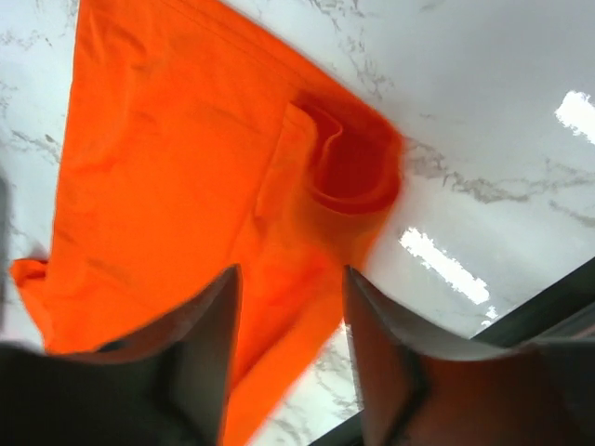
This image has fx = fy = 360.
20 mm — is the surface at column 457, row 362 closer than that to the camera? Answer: nope
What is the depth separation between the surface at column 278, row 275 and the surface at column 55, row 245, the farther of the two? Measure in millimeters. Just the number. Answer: 148
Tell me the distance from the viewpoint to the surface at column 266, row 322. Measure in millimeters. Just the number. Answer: 271
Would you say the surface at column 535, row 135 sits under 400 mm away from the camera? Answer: yep
